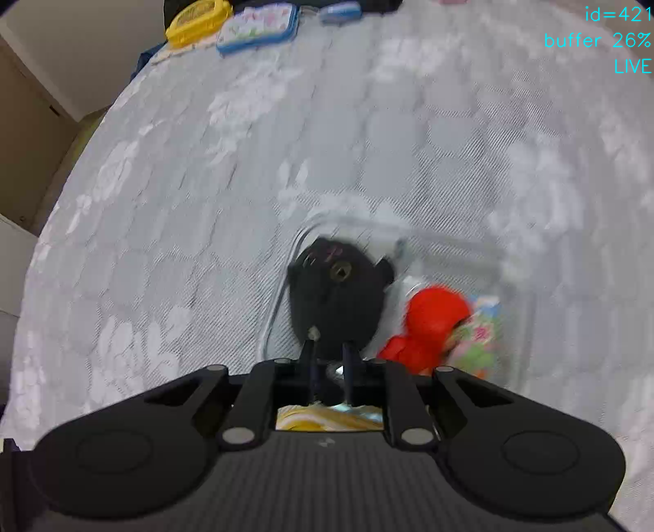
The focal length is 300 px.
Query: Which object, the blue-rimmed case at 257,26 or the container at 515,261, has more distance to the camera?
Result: blue-rimmed case
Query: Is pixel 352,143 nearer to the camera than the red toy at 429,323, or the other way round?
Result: red toy at 429,323
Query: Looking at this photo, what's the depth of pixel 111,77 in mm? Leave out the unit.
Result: 1096
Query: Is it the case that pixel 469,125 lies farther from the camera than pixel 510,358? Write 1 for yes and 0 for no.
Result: 1
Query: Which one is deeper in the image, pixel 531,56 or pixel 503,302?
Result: pixel 531,56
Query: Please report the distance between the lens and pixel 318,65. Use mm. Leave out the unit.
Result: 382
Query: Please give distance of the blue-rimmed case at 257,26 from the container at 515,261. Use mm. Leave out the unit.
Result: 558
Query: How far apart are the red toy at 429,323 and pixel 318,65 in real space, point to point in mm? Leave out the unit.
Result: 407
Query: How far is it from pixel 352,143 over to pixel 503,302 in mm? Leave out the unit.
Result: 230
